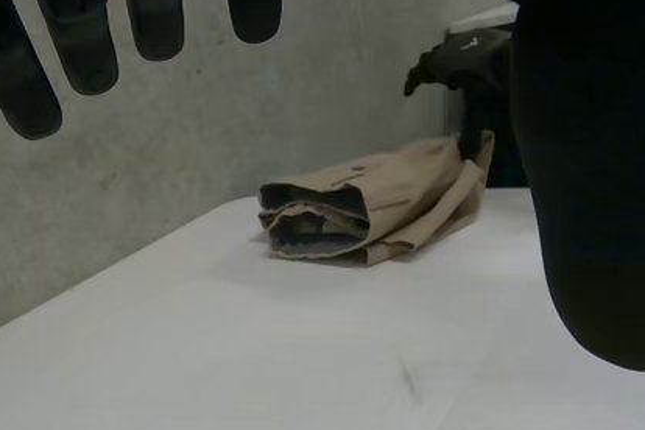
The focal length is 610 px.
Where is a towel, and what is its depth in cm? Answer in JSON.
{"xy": [373, 209], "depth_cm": 59.3}
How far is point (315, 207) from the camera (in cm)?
65.6
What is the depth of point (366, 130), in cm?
136.3
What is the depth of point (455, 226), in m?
0.664
